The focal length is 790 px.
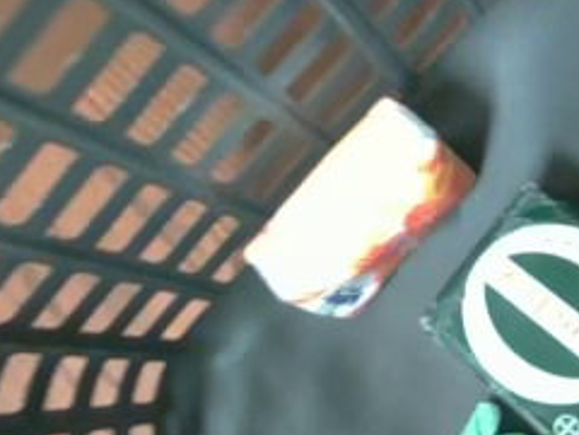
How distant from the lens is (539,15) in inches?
11.51

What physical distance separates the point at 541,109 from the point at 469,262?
6.6 centimetres

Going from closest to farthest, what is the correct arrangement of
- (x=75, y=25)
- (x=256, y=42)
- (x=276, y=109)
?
(x=75, y=25), (x=256, y=42), (x=276, y=109)

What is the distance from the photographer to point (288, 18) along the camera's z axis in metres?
0.223

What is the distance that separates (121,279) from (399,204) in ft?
0.310

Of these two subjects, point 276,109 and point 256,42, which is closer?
point 256,42

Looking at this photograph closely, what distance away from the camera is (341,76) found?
0.260 metres

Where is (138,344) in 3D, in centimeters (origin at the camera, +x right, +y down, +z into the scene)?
(-5.7, 4.7, 29.3)

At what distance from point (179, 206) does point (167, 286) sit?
0.132 feet

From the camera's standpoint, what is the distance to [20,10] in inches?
6.42

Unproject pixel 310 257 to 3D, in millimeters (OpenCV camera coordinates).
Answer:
(6, 13, 261)

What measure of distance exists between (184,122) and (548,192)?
0.449 ft

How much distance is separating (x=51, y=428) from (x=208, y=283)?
0.248 ft

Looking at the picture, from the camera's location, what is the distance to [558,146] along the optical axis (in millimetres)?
285

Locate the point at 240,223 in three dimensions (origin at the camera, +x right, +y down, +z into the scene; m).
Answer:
(-0.018, 0.002, 0.283)

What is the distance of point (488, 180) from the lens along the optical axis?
0.292 meters

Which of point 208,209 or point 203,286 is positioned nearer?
point 208,209

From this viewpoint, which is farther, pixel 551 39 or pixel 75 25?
pixel 551 39

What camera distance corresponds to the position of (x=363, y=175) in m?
0.257

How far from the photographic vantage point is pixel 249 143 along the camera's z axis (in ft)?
0.835

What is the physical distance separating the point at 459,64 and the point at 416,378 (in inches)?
4.64

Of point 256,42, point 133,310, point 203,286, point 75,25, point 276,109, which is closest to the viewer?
point 75,25

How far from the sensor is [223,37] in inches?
8.31
